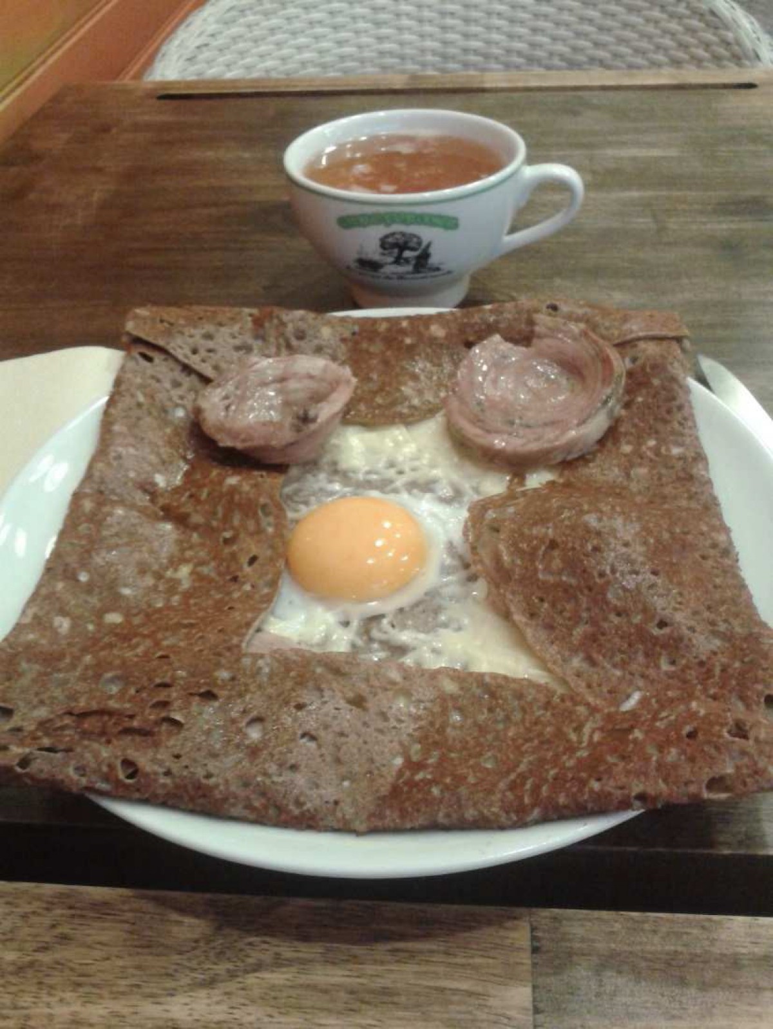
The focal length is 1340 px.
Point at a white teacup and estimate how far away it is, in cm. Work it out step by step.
Pixel: (420, 215)
Endpoints: (297, 217), (582, 201)
Size in the image = √((582 − 297)² + (217 − 201)²) = 285 px
True size ≈ 11.4 cm
Distance = focal length × true size / size in the image = 1340 × 11.4 / 285 = 53.6 cm
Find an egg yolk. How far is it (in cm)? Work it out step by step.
Pixel: (355, 549)
Endpoints: (288, 556), (426, 541)
Size in the image = √((426 − 288)² + (556 − 541)²) = 139 px
True size ≈ 4.7 cm
Distance = focal length × true size / size in the image = 1340 × 4.7 / 139 = 45.3 cm
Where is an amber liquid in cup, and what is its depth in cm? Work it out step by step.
Pixel: (403, 164)
Endpoints: (304, 168), (500, 159)
Size in the image = √((500 − 304)² + (168 − 159)²) = 196 px
True size ≈ 8.1 cm
Distance = focal length × true size / size in the image = 1340 × 8.1 / 196 = 55.4 cm
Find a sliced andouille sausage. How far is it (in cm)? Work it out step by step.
Pixel: (536, 395)
Endpoints: (449, 424), (623, 369)
Size in the image = √((623 − 449)² + (424 − 369)²) = 182 px
True size ≈ 6.6 cm
Distance = focal length × true size / size in the image = 1340 × 6.6 / 182 = 48.6 cm
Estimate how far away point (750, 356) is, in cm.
54.5
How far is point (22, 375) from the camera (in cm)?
53.3
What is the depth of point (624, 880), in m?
0.406
